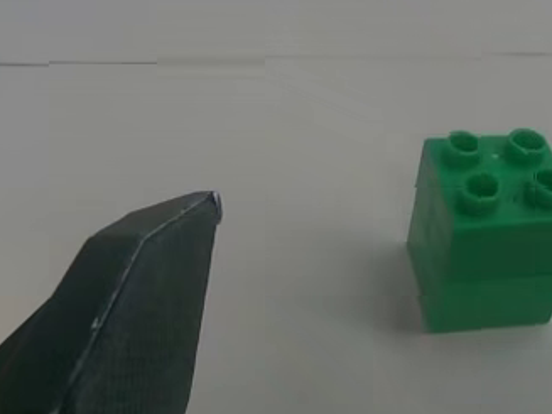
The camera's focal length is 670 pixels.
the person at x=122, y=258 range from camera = person not found
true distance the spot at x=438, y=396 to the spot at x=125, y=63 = 16 cm
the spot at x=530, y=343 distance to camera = 15 cm
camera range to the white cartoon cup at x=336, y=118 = white cartoon cup not found
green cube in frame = yes
